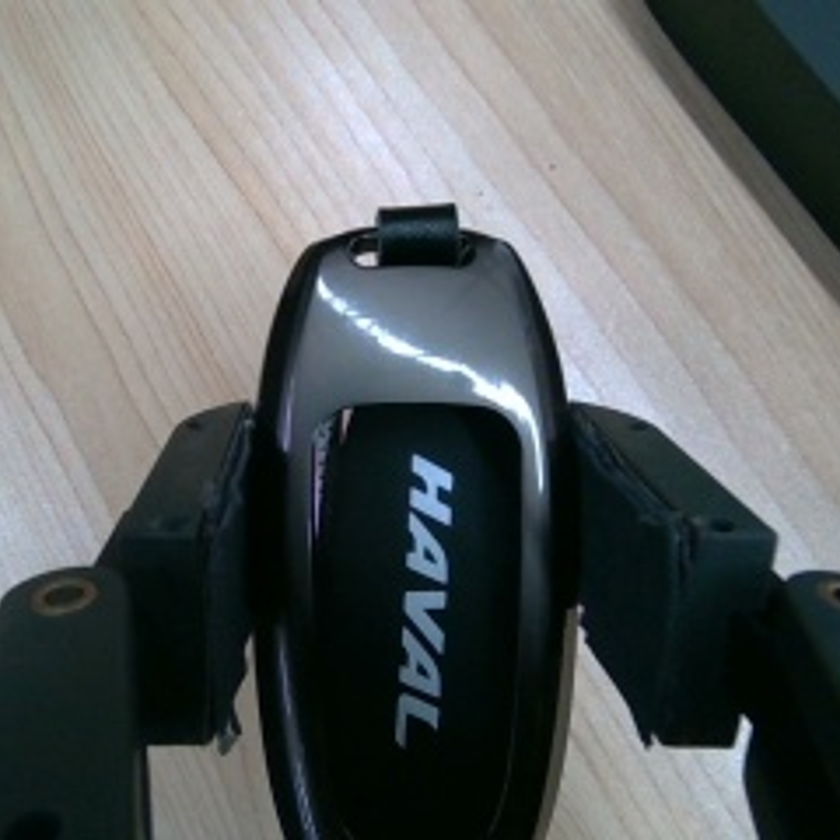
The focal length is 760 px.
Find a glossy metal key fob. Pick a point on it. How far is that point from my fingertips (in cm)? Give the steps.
Where the fingertips would meet: pixel (405, 463), depth ≈ 11.2 cm
Glossy metal key fob: pixel (414, 600), depth ≈ 8.6 cm
Ahead = object depth - fingertip depth = 8.6 - 11.2 = -2.6 cm
Right of the fingertips ≈ -0.1 cm
Down from the fingertips ≈ 1.4 cm
Distance = sqrt(ahead^2 + right^2 + down^2) = sqrt((-2.6)^2 + (-0.1)^2 + 1.4^2) = 3.0 cm
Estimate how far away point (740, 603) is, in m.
0.07
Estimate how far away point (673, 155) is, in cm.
18.1
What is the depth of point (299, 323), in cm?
9.2
